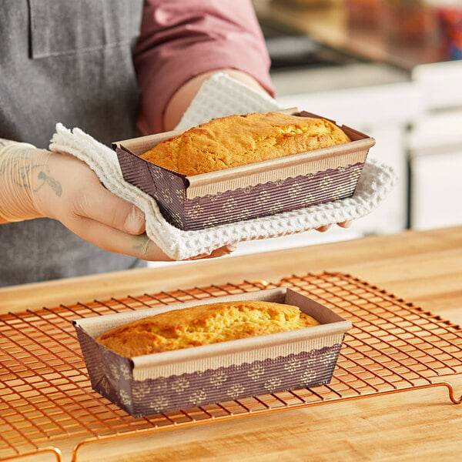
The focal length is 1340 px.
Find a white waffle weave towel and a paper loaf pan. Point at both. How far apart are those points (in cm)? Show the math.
White waffle weave towel: pixel (232, 233), depth ≈ 90.5 cm
Paper loaf pan: pixel (215, 359), depth ≈ 86.7 cm
Gap across the image ≈ 8.2 cm
Depth gap = 90.5 - 86.7 = 3.8 cm
Total distance = sqrt(gap across the image^2 + depth gap^2) = sqrt(8.2^2 + 3.8^2) = 9.0 cm
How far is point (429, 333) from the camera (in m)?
1.025
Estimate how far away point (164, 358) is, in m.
0.849
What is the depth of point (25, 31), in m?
1.195
